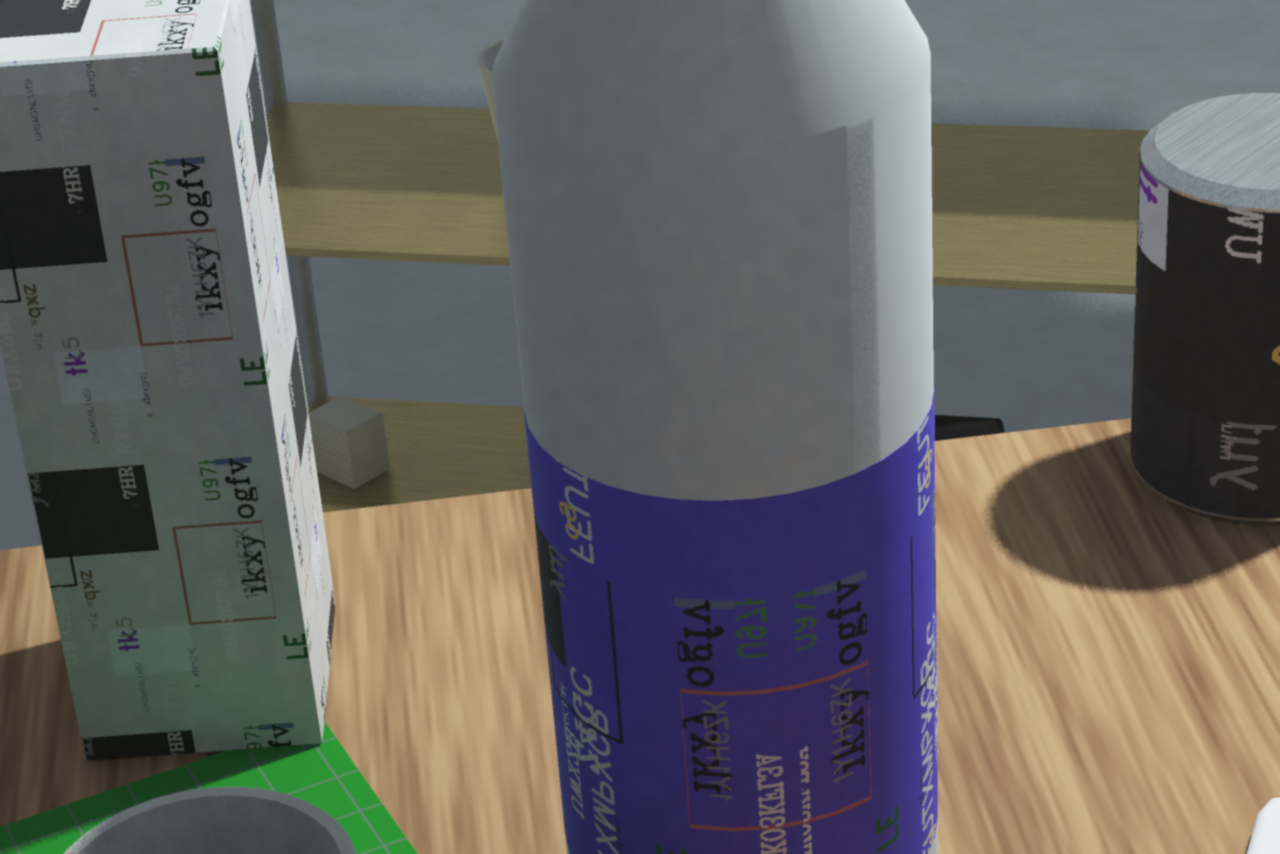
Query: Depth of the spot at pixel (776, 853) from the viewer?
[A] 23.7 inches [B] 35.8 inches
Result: A
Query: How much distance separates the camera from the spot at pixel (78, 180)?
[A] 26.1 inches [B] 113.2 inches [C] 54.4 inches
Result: A
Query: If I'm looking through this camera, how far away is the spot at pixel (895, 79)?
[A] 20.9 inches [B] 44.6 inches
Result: A
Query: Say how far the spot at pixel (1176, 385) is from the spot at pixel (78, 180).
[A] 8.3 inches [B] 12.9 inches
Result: B
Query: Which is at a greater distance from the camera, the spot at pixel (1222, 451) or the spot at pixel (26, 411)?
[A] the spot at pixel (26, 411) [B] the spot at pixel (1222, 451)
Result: B
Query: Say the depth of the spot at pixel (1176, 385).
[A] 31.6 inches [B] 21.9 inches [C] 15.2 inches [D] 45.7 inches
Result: A
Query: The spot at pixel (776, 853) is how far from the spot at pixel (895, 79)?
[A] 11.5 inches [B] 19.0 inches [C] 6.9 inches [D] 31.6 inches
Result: C
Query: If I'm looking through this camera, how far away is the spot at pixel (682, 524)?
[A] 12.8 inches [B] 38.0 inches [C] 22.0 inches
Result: C
